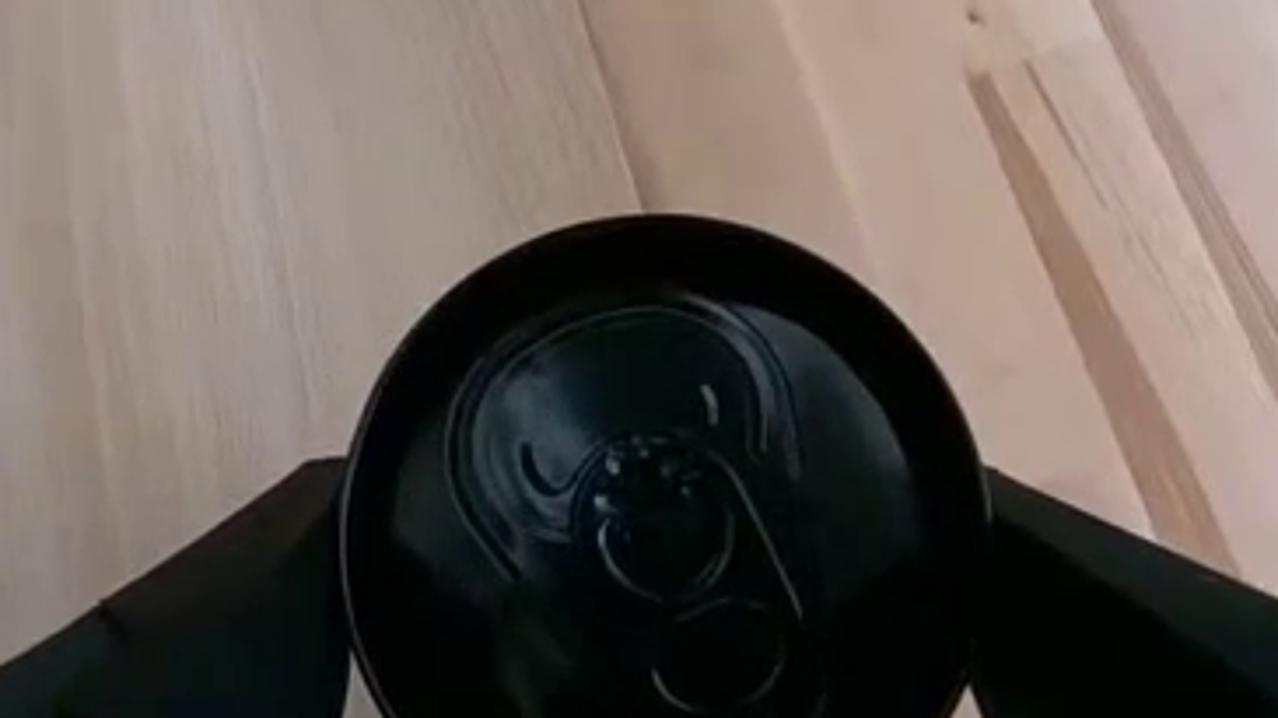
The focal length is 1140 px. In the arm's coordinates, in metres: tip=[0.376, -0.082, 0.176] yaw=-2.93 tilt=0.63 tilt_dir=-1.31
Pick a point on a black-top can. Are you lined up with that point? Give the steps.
Black-top can: at (663, 537)
Going straight down, the gripper lands at: (680, 507)
Gap right in the image ≈ -0.002 m
Gap up in the image ≈ -0.005 m
Image right, in the arm's axes = (cos(yaw), sin(yaw)) = (cos(-2.93), sin(-2.93)) = (-0.978, -0.210)
Image up, in the arm's axes = (-sin(yaw), cos(yaw)) = (0.210, -0.978)
Move = gap right × image right + gap up × image up = -0.002 × (-0.978, -0.210) + (-0.005) × (0.210, -0.978) = (0.001, 0.005) m
Goal = tip + move = (0.376, -0.082) + (0.001, 0.005) = (0.377, -0.077) m
Distance to move = √(0.001² + 0.005²) = 0.005 m
Lined up (within 0.02 m)? 0.005 < 0.02, so yes
